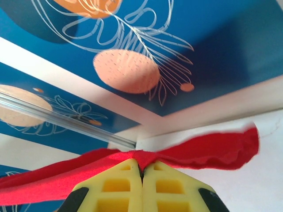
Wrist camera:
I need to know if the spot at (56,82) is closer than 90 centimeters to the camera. Yep.
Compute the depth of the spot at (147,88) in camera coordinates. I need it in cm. 48.2 centimeters.
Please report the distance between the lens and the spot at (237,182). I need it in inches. 18.0 inches.
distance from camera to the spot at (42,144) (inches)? 29.2 inches.
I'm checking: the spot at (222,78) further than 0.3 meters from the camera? Yep.
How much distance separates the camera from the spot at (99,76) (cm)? 46.8 centimeters.
